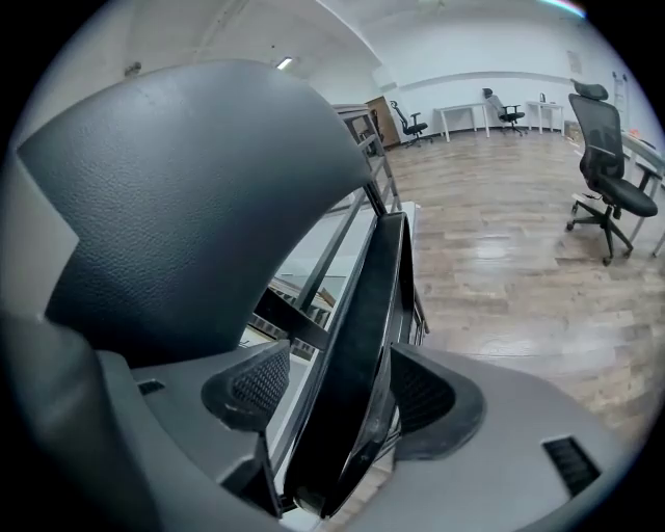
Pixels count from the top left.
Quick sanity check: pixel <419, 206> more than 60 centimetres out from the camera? yes
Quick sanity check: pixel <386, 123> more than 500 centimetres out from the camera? no
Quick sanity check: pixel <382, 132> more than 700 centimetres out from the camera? no
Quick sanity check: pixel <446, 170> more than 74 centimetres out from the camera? yes
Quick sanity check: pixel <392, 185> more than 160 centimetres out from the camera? no
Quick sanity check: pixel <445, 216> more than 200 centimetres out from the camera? no
